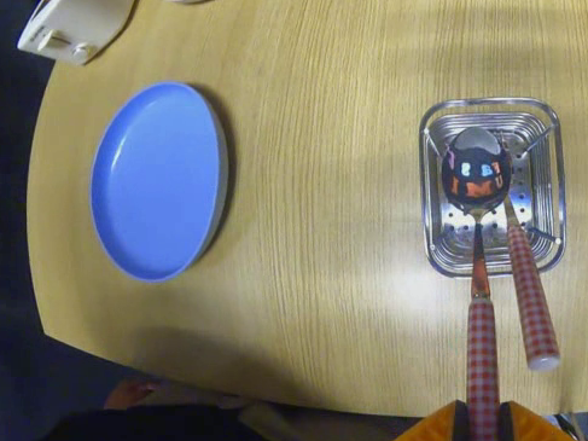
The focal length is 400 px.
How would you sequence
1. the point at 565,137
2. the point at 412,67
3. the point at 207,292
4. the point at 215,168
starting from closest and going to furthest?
the point at 565,137
the point at 412,67
the point at 215,168
the point at 207,292

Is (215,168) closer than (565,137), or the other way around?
(565,137)

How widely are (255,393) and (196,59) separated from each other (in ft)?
1.293

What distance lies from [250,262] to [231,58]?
22.8cm

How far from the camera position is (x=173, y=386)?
41.8cm

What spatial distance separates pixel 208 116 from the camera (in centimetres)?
34.2

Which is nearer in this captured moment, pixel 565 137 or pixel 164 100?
pixel 565 137

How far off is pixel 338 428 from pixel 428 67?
0.377 m

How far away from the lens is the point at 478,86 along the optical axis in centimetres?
27.0

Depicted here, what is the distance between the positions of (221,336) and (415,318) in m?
0.199

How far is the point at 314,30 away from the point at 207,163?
16.6cm

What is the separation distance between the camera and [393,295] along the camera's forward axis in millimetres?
305

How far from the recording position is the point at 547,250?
9.71 inches

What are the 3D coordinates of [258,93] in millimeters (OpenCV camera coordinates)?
(-43, -131, 357)

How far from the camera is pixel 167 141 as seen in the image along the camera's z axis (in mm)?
397

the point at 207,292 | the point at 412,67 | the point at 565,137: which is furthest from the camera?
the point at 207,292

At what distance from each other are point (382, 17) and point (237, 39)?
6.03 inches

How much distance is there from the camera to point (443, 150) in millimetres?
279

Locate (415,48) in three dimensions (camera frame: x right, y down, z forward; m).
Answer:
(0.085, -0.165, 0.293)

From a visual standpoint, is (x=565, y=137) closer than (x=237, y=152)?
Yes

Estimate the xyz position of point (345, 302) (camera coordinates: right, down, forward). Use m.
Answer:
(0.041, 0.077, 0.322)

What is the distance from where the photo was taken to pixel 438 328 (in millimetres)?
290

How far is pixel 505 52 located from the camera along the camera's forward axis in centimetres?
26.0
